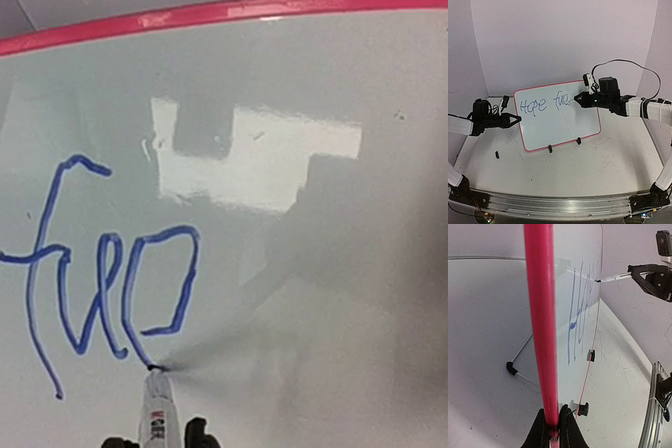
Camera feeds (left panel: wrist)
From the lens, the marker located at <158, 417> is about 9.6 cm away.
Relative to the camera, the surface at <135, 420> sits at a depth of 17.5 cm.
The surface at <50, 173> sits 15.4 cm from the camera.
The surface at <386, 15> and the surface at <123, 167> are 8.2 cm apart.
